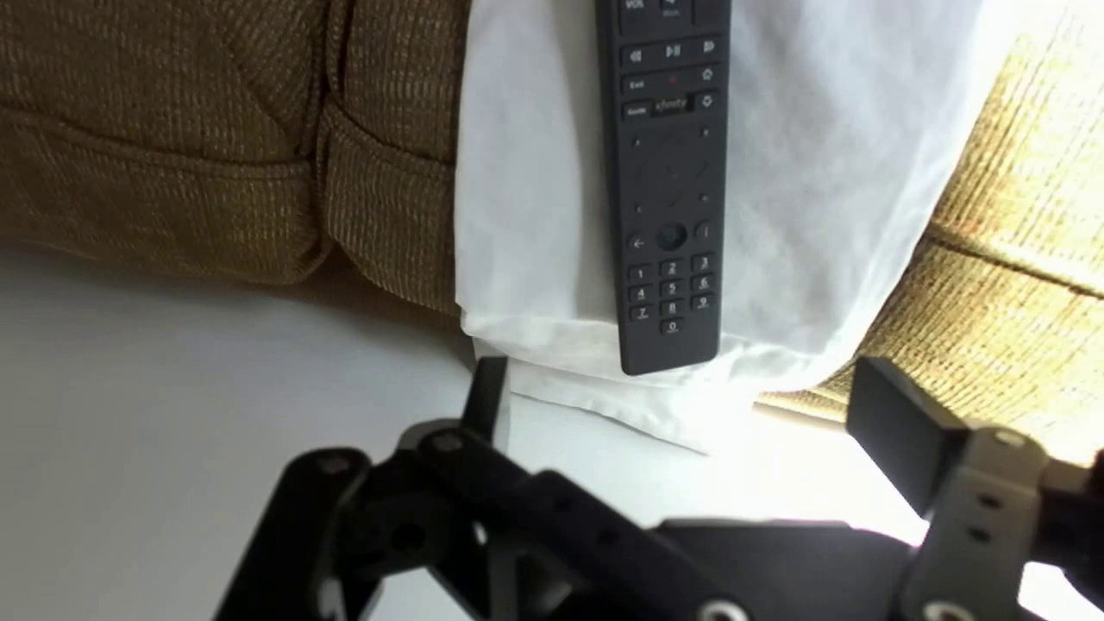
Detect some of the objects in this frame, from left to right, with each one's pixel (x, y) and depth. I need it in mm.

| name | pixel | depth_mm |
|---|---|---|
| brown corduroy couch | [304, 147] | 299 |
| black remote control | [665, 64] | 219 |
| white cloth | [850, 120] | 227 |

